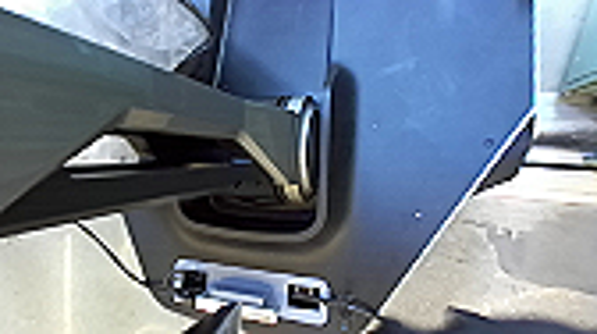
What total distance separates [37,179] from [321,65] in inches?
13.89

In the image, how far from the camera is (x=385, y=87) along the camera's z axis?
0.39 m

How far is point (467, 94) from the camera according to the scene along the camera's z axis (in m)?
0.36

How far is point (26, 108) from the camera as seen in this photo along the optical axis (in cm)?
11.2

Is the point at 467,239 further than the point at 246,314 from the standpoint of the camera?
Yes

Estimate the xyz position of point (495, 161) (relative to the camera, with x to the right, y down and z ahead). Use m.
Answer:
(0.229, -0.006, 0.371)

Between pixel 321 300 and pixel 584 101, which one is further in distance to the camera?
pixel 584 101

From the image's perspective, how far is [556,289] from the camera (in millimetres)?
573

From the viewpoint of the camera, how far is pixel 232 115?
24.7 cm

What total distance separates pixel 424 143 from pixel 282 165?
17.6 centimetres

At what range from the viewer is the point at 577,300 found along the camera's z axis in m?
0.56

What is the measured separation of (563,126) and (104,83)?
0.68 m

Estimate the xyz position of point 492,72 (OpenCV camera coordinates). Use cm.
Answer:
(21.6, -10.5, 35.7)

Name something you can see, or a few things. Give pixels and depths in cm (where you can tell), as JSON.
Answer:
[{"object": "wide plate", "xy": [428, 133], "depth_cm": 37.5}, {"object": "jointed bar", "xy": [179, 115]}]

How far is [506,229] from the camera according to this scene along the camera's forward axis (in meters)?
0.61

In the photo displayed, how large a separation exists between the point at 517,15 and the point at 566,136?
327 mm

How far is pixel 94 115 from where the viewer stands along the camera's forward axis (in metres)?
0.14

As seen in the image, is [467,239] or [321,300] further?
[467,239]
